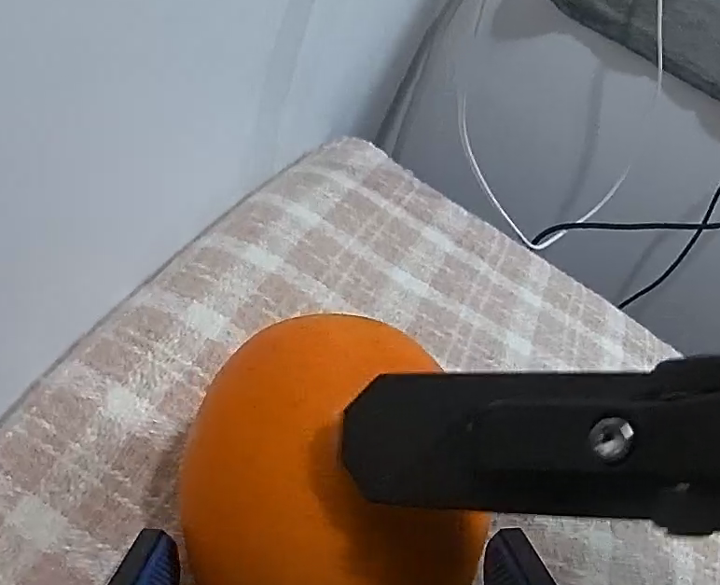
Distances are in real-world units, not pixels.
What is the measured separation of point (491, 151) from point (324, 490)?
0.397m

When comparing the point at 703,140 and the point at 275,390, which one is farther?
the point at 703,140

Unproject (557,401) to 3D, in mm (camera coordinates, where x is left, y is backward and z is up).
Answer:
(-22, -61, -12)

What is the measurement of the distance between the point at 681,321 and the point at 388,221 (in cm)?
33.0

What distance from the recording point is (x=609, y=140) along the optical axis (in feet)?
1.308

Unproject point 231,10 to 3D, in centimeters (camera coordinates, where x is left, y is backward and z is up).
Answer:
(3.3, -13.9, 7.7)

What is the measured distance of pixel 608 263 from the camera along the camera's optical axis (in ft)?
1.471

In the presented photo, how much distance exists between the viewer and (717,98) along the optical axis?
0.343 m

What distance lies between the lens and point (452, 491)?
0.228 ft

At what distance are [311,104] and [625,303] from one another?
33.8 centimetres

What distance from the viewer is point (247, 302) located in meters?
0.188

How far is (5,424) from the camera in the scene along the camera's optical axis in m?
0.123

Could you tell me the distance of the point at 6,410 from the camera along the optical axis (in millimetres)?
123

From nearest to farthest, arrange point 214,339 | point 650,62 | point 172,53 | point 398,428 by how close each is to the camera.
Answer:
1. point 398,428
2. point 172,53
3. point 214,339
4. point 650,62

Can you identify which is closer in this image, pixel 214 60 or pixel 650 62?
pixel 214 60

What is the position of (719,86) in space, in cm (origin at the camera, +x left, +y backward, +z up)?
(-25.7, -33.7, 16.0)

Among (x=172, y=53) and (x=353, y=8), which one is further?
(x=353, y=8)

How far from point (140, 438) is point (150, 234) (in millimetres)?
62

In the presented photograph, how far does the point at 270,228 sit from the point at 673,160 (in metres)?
0.329

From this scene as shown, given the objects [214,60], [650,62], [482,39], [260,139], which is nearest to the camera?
[214,60]

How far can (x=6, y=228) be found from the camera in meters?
0.099

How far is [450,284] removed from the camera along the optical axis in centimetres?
24.4

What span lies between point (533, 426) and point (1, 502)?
119 mm
